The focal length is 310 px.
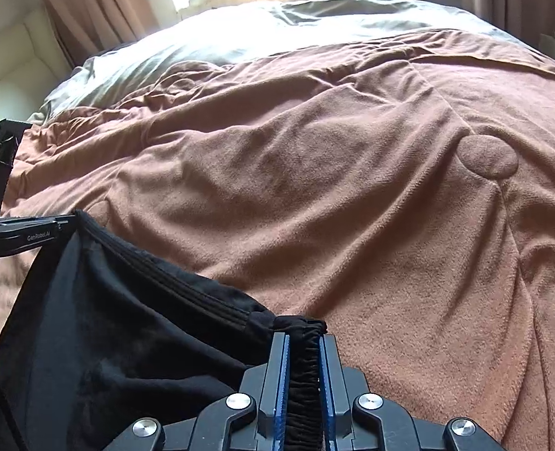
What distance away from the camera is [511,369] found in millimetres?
114

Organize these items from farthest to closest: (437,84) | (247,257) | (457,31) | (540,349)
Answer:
(457,31), (437,84), (247,257), (540,349)

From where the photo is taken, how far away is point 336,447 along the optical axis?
0.06m

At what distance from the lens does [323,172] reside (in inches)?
9.49

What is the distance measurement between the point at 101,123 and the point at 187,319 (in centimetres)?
59.4

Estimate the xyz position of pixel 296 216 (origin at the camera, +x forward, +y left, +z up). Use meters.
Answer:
(0.228, -0.014, 0.007)

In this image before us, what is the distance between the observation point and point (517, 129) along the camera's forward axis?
215mm

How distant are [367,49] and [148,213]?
41.6 cm

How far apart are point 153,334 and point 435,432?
15.5cm

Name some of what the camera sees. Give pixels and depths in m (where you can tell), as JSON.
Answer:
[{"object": "rumpled rust-brown fleece blanket", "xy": [406, 209], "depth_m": 0.200}, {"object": "pale sheet", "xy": [217, 40]}, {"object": "gathered elastic waistband", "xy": [117, 353], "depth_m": 0.166}]

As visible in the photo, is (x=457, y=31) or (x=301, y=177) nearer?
(x=301, y=177)

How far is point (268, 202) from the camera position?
0.24 m

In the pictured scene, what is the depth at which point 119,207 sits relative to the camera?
295 mm

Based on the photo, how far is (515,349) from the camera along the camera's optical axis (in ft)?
0.40

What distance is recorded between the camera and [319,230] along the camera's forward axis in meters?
0.21

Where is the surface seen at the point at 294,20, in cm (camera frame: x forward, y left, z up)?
(81.6, -3.6, 65.3)

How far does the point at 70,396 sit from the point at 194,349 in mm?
109

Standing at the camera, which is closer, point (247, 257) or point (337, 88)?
point (247, 257)
